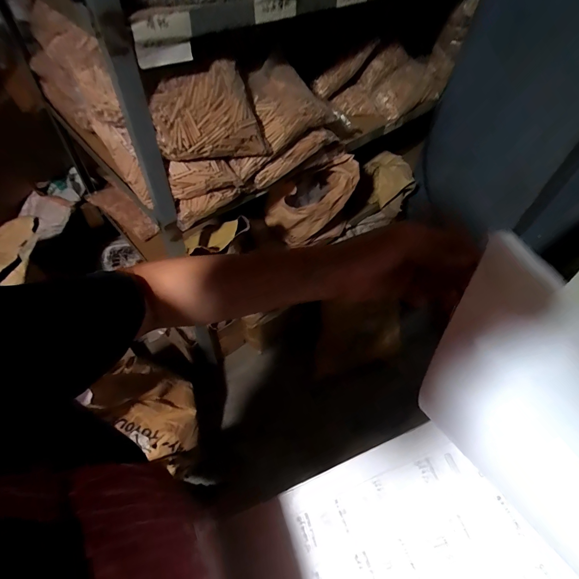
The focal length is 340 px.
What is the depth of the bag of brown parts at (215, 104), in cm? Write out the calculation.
Endpoints: (218, 59), (251, 156)
Real size ≈ 20.9 cm
Size in pixels = √((251 − 218)² + (156 − 59)²) = 102 px
Distance = focal length × real size ÷ size in pixels = 340 × 20.9 ÷ 102 = 69.7 cm
